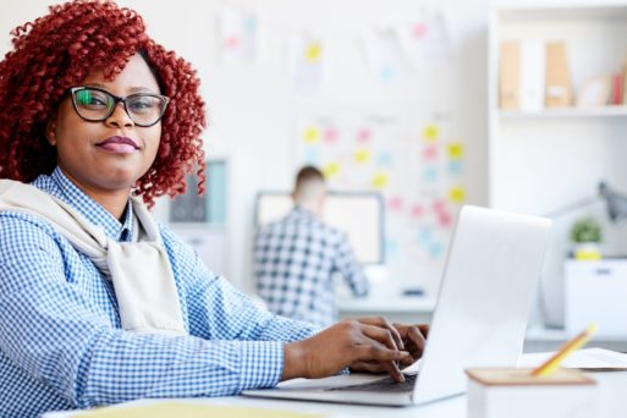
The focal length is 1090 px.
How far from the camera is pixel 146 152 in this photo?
182 centimetres

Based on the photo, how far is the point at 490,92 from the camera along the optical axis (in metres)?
4.76

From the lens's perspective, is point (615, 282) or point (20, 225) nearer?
point (20, 225)

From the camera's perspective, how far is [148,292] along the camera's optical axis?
1700 mm

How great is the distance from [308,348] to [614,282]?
10.9 feet

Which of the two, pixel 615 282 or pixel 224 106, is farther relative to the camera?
pixel 224 106

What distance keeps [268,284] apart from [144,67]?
293cm

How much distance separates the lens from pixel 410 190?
5166mm

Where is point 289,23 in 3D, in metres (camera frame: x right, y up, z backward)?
(-0.12, 0.91, -5.32)

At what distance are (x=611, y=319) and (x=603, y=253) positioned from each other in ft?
1.31

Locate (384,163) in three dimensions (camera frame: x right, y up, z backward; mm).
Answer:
(340, 220, -5214)

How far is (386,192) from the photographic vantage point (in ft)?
17.1

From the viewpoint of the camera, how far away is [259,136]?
5.36 metres

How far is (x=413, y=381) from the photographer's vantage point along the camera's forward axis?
5.12ft

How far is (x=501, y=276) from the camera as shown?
4.58ft

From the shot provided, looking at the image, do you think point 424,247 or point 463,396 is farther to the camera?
point 424,247

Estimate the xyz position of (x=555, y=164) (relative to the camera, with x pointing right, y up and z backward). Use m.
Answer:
(1.11, 0.20, -4.96)

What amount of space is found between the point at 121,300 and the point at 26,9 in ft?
14.5

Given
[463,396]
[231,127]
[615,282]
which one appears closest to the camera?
[463,396]

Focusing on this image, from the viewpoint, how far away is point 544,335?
459 centimetres

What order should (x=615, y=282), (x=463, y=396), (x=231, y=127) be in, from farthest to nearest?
1. (x=231, y=127)
2. (x=615, y=282)
3. (x=463, y=396)

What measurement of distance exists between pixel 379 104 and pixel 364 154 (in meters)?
0.25

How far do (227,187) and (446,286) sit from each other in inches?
160
